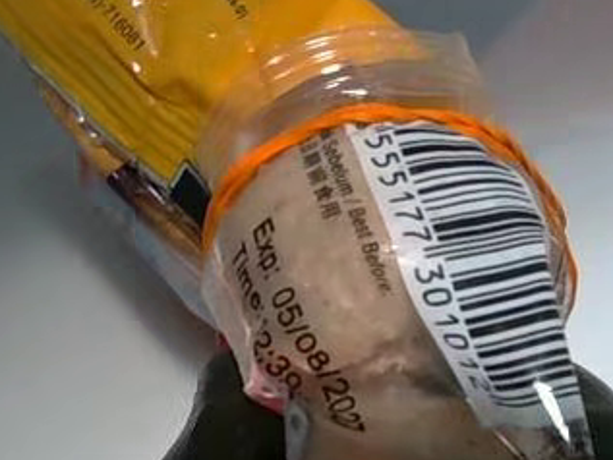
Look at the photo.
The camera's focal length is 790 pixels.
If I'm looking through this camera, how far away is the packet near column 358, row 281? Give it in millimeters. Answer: 64 mm
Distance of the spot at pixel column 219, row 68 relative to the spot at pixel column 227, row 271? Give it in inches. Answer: 1.0 in
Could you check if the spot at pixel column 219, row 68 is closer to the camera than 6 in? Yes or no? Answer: Yes
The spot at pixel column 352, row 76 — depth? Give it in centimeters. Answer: 7.9 cm
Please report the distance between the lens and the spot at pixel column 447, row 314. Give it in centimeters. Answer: 6.3 cm
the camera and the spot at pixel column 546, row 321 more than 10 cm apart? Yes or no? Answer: No
